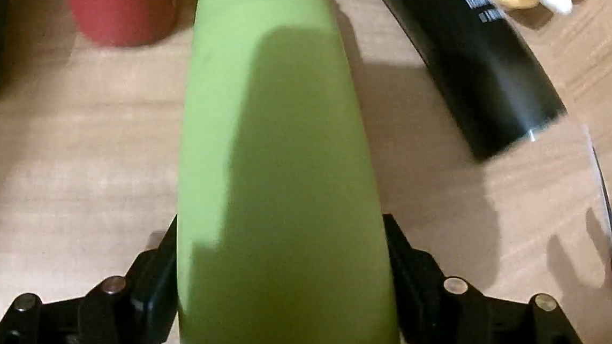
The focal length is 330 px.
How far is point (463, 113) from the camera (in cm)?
17.3
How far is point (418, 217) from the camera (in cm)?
15.4
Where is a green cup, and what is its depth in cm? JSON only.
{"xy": [290, 335], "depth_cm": 6.4}
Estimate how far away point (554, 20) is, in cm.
27.3
